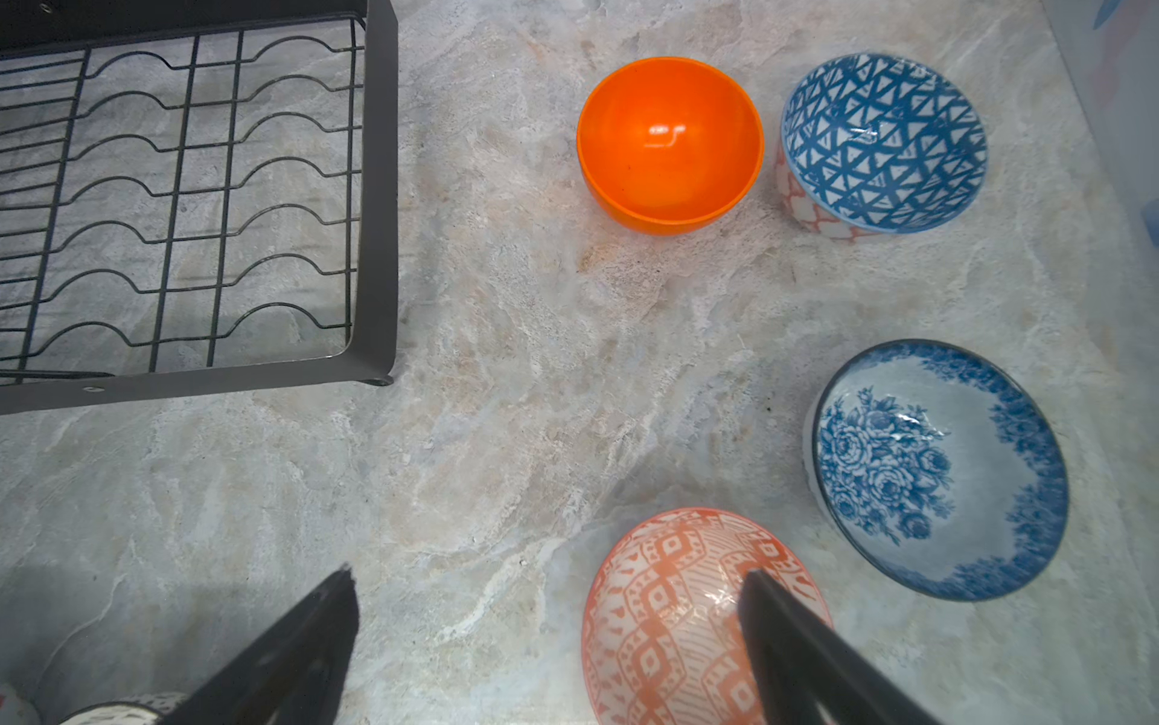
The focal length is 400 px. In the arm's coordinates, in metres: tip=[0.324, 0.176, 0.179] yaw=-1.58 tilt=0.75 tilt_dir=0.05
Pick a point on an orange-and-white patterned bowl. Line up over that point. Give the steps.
Orange-and-white patterned bowl: pixel (678, 621)
Where the gripper would land: (558, 528)
Offset right in the image ≈ 0.068 m
Offset up in the image ≈ -0.046 m
Image right, in the arm's axes = (cos(yaw), sin(yaw)) = (cos(-1.58), sin(-1.58)) = (-0.009, -1.000)
Image up, in the arm's axes = (-sin(yaw), cos(yaw)) = (1.000, -0.009)
Move = offset right * image right + offset up * image up = 0.068 * (-0.009, -1.000) + (-0.046) * (1.000, -0.009) = (-0.047, -0.068) m
Target = tip + move = (0.324, 0.176) + (-0.047, -0.068) = (0.277, 0.108) m
Length of the move = sqrt((-0.047)^2 + (-0.068)^2) = 0.083 m
Lined up before the move (within 0.02 m)? 0.083 >= 0.02, so no
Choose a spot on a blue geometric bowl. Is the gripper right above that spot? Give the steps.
Blue geometric bowl: pixel (885, 141)
Where the gripper would land: (558, 528)
Offset right in the image ≈ 0.229 m
Offset up in the image ≈ 0.236 m
Image right, in the arm's axes = (cos(yaw), sin(yaw)) = (cos(-1.58), sin(-1.58)) = (-0.009, -1.000)
Image up, in the arm's axes = (-sin(yaw), cos(yaw)) = (1.000, -0.009)
Move = offset right * image right + offset up * image up = 0.229 * (-0.009, -1.000) + 0.236 * (1.000, -0.009) = (0.234, -0.231) m
Target = tip + move = (0.324, 0.176) + (0.234, -0.231) = (0.558, -0.055) m
Length of the move = sqrt(0.234^2 + (-0.231)^2) = 0.329 m
Lined up (within 0.02 m)? 0.329 >= 0.02, so no
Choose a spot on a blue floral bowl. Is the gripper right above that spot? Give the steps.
Blue floral bowl: pixel (934, 467)
Where the gripper would land: (558, 528)
Offset right in the image ≈ 0.222 m
Offset up in the image ≈ 0.032 m
Image right, in the arm's axes = (cos(yaw), sin(yaw)) = (cos(-1.58), sin(-1.58)) = (-0.009, -1.000)
Image up, in the arm's axes = (-sin(yaw), cos(yaw)) = (1.000, -0.009)
Move = offset right * image right + offset up * image up = 0.222 * (-0.009, -1.000) + 0.032 * (1.000, -0.009) = (0.030, -0.222) m
Target = tip + move = (0.324, 0.176) + (0.030, -0.222) = (0.354, -0.046) m
Length of the move = sqrt(0.030^2 + (-0.222)^2) = 0.224 m
Lined up (within 0.02 m)? 0.224 >= 0.02, so no
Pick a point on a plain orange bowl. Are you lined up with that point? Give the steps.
Plain orange bowl: pixel (667, 141)
Where the gripper would land: (558, 528)
Offset right in the image ≈ 0.079 m
Offset up in the image ≈ 0.236 m
Image right, in the arm's axes = (cos(yaw), sin(yaw)) = (cos(-1.58), sin(-1.58)) = (-0.009, -1.000)
Image up, in the arm's axes = (-sin(yaw), cos(yaw)) = (1.000, -0.009)
Move = offset right * image right + offset up * image up = 0.079 * (-0.009, -1.000) + 0.236 * (1.000, -0.009) = (0.235, -0.081) m
Target = tip + move = (0.324, 0.176) + (0.235, -0.081) = (0.559, 0.095) m
Length of the move = sqrt(0.235^2 + (-0.081)^2) = 0.249 m
Lined up (within 0.02 m)? 0.249 >= 0.02, so no
